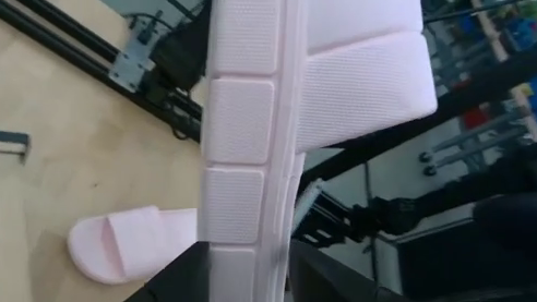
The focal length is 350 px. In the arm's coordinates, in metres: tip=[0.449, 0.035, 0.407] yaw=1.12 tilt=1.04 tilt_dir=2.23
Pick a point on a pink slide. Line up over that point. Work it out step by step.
Pink slide: pixel (126, 243)
Spot straight below the gripper: (252, 260)
Error right in the picture ≈ 0.090 m, ignoring height (the point only appears left of the landing spot because of the viewpoint)
Error up in the picture ≈ 0.147 m
Picture right, in the arm's axes = (cos(yaw), sin(yaw)) = (cos(1.12), sin(1.12)) = (0.436, 0.900)
Picture up, in the arm's axes = (-sin(yaw), cos(yaw)) = (-0.900, 0.436)
Move = error right · picture right + error up · picture up = 0.090 · (0.436, 0.900) + 0.147 · (-0.900, 0.436) = (-0.093, 0.145) m
New position = tip + move = (0.449, 0.035) + (-0.093, 0.145) = (0.356, 0.180) m
Length of the move = √((-0.093)² + 0.145²) = 0.172 m
Lined up before the move (within 0.02 m)? 0.172 ≥ 0.02, so no
